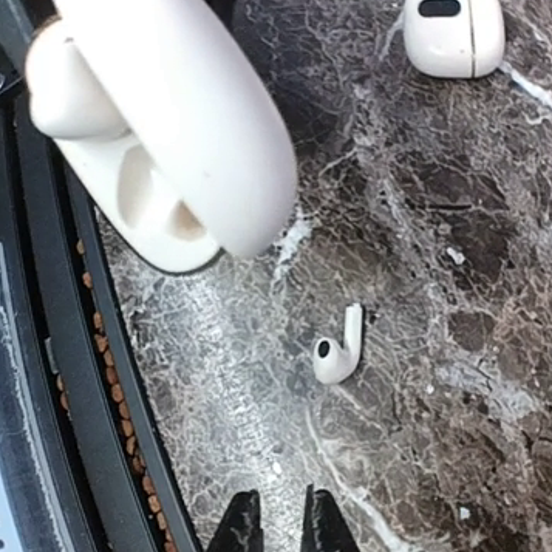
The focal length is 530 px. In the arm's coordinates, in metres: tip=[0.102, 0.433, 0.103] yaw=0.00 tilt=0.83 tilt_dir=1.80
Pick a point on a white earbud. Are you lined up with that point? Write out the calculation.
White earbud: at (336, 362)
Spot straight below the gripper: (345, 474)
Error right in the picture ≈ -0.002 m
Error up in the picture ≈ 0.042 m
Picture right, in the arm's axes = (cos(yaw), sin(yaw)) = (cos(0.00), sin(0.00)) = (1.000, 0.000)
Picture up, in the arm's axes = (-sin(yaw), cos(yaw)) = (0.000, 1.000)
Move = error right * picture right + error up * picture up = -0.002 * (1.000, 0.000) + 0.042 * (0.000, 1.000) = (-0.002, 0.042) m
Goal = tip + move = (0.102, 0.433) + (-0.002, 0.042) = (0.100, 0.475) m
Length of the move = sqrt((-0.002)^2 + 0.042^2) = 0.042 m
Lined up (within 0.02 m)? 0.042 >= 0.02, so no
